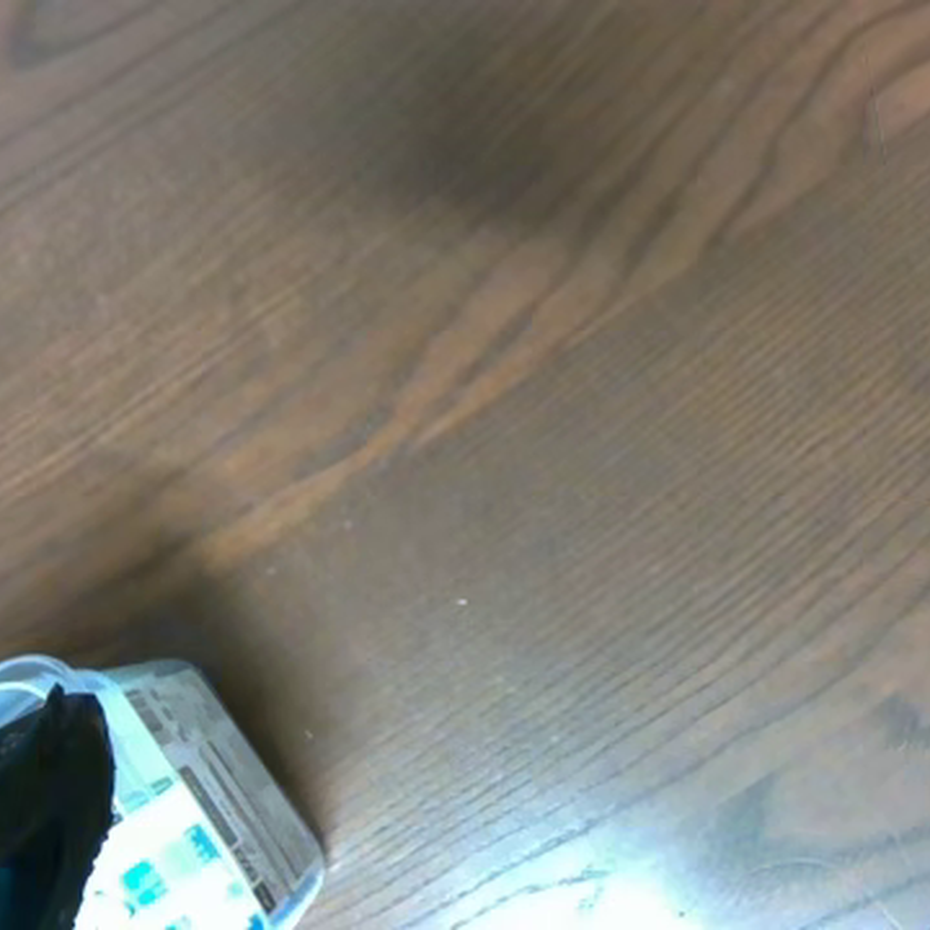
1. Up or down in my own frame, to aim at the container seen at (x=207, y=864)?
Down.
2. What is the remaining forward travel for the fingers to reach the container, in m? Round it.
Approx. 0.12 m.
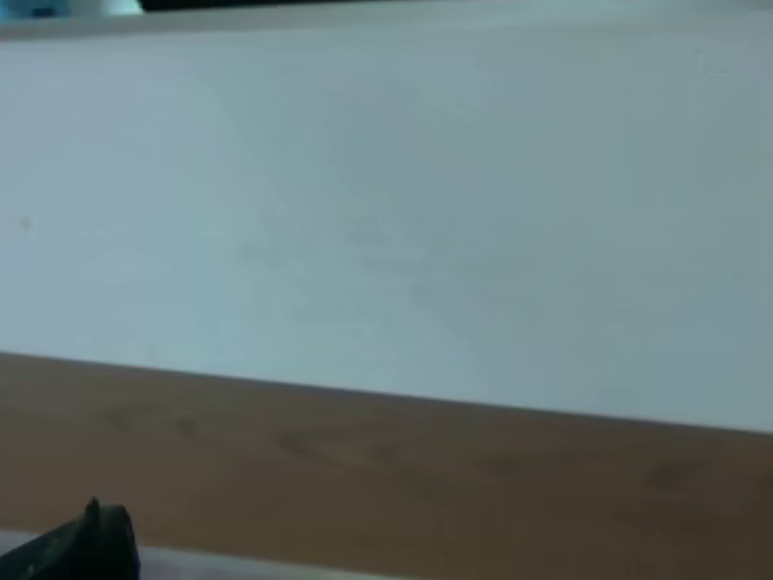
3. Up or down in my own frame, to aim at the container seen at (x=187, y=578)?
Down.
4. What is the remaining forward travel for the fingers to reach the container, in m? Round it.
Approx. 0.18 m.
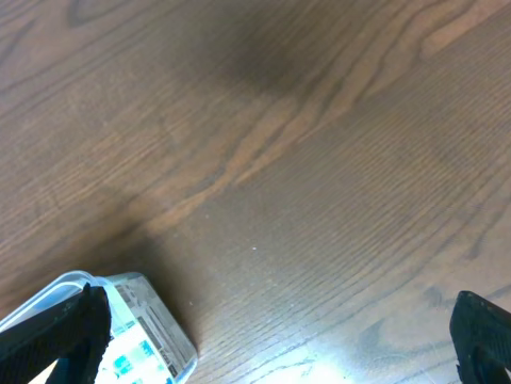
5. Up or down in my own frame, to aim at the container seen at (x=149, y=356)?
Down.
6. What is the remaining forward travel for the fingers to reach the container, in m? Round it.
Approx. 0.12 m.
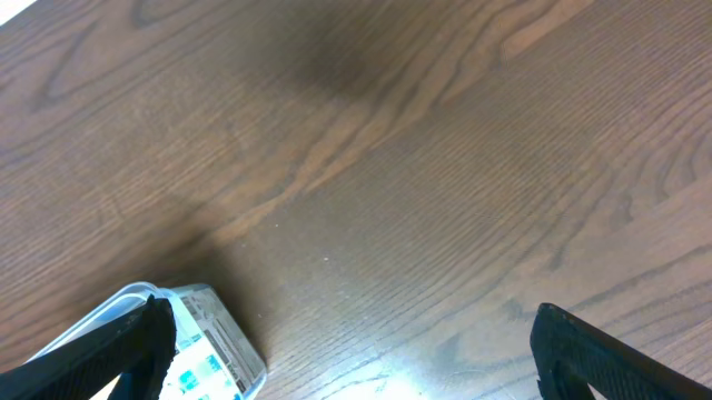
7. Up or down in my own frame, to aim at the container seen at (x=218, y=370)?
Down.
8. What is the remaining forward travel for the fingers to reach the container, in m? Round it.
Approx. 0.12 m.
